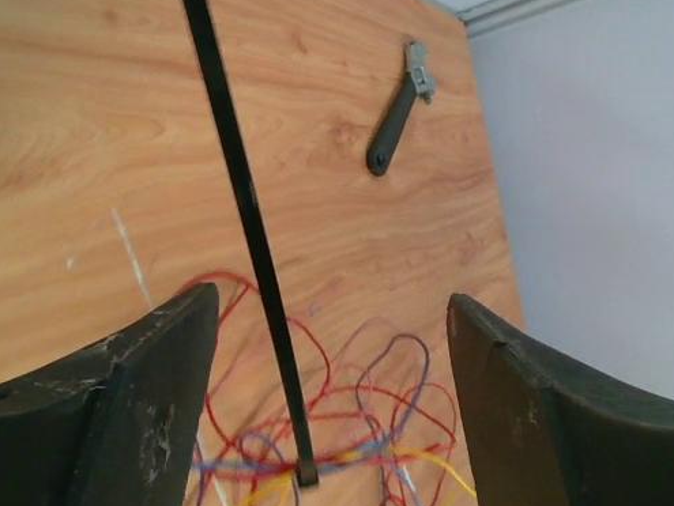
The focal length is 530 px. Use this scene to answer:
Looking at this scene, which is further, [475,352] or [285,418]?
[285,418]

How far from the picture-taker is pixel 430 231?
0.498 metres

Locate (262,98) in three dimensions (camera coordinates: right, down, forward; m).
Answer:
(-0.045, -0.093, 0.316)

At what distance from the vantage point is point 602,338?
2.363 feet

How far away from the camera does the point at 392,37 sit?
48.7 centimetres

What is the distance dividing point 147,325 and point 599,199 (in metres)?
0.701

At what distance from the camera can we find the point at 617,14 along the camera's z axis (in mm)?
649

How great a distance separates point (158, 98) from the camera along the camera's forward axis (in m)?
0.250

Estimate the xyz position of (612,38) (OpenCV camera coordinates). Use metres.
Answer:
(0.346, -0.270, 0.657)

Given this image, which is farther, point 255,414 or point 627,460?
point 255,414

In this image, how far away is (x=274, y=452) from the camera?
284 mm

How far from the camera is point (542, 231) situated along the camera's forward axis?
73.7cm

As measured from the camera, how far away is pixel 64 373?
0.283 ft

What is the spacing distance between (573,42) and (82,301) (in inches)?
27.15

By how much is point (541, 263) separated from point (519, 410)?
69.9cm

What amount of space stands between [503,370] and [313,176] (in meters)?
0.263

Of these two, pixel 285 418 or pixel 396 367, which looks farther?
pixel 396 367
